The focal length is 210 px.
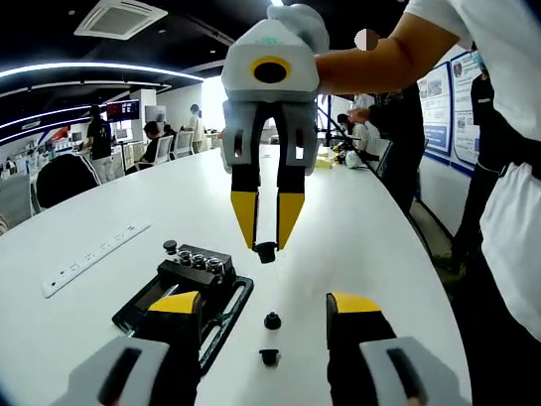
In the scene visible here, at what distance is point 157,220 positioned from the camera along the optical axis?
17.32 inches

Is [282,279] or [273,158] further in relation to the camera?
[273,158]

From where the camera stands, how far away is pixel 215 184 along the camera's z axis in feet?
2.353

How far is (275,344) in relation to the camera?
0.587 ft

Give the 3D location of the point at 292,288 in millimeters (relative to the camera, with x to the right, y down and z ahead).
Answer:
(29, 114, 261)

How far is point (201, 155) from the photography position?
1376mm

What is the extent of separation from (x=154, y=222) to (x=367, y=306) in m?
0.468

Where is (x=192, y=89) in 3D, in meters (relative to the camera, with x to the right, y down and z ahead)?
(-2.534, -3.637, 5.684)

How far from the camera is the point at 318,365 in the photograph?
15.2 cm

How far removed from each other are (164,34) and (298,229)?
4.465 metres

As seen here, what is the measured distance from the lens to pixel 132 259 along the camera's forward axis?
29.7cm

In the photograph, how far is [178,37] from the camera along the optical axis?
2.903 m

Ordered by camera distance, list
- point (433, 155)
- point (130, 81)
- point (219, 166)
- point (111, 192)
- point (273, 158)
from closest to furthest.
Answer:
point (111, 192)
point (219, 166)
point (273, 158)
point (433, 155)
point (130, 81)

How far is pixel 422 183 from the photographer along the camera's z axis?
7.838 feet

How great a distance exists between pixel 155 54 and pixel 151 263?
522.1cm

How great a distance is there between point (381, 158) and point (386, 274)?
2.608ft

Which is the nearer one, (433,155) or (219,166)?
(219,166)

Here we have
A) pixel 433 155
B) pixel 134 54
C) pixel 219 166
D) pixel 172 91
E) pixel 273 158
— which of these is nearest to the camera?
pixel 219 166

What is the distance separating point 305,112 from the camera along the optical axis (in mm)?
170

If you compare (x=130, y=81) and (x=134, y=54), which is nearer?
(x=134, y=54)

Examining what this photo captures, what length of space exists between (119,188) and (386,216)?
93.7cm

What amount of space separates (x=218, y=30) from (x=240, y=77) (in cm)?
451.9

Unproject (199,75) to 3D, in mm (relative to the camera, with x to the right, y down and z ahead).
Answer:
(-2222, -3931, 5338)
